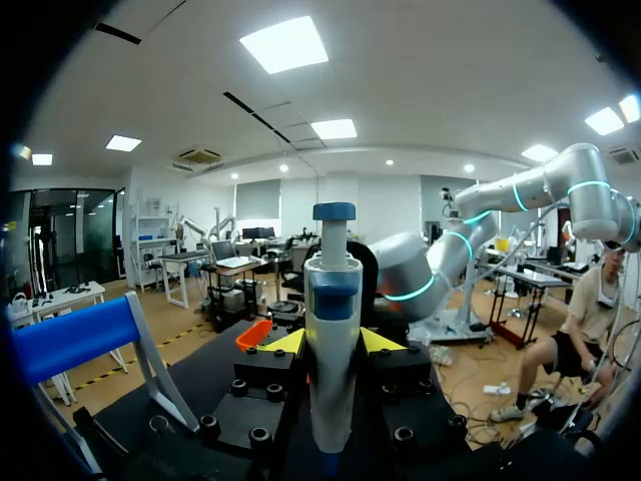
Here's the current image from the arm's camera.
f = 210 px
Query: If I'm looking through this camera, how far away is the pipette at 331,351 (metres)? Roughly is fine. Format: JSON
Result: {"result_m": 0.1}
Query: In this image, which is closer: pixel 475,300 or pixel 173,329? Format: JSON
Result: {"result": "pixel 173,329"}
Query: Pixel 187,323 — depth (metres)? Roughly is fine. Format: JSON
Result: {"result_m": 2.1}
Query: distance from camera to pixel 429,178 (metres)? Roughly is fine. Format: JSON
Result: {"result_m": 4.8}
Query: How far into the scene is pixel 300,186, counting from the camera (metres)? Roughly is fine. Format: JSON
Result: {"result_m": 5.4}
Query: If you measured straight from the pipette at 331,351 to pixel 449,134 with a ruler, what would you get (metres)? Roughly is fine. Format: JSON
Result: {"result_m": 3.6}
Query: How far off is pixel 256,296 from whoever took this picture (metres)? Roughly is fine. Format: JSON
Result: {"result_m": 2.9}
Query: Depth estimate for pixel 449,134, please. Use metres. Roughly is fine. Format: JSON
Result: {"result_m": 2.6}
